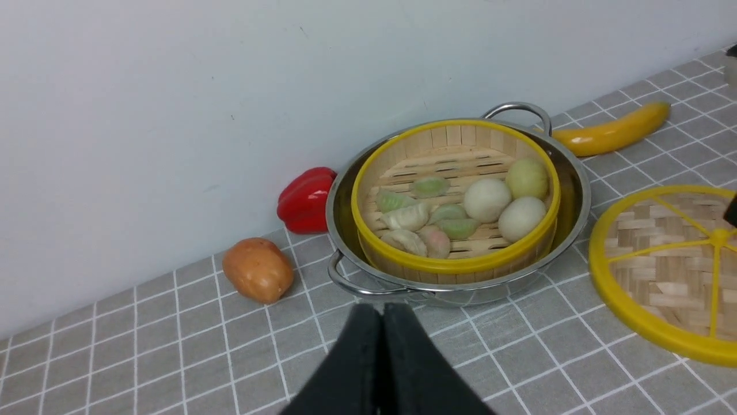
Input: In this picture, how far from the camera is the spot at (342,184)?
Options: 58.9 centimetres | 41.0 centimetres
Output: 58.9 centimetres
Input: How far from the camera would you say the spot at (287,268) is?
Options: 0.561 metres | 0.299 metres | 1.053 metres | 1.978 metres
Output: 0.561 metres
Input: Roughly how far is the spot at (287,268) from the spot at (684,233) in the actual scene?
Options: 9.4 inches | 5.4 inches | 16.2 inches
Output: 16.2 inches
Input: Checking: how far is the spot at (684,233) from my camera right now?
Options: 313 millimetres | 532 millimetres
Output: 532 millimetres
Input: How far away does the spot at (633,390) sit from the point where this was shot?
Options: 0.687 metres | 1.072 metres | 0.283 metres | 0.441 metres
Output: 0.441 metres
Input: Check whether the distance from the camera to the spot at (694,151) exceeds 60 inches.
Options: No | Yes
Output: No
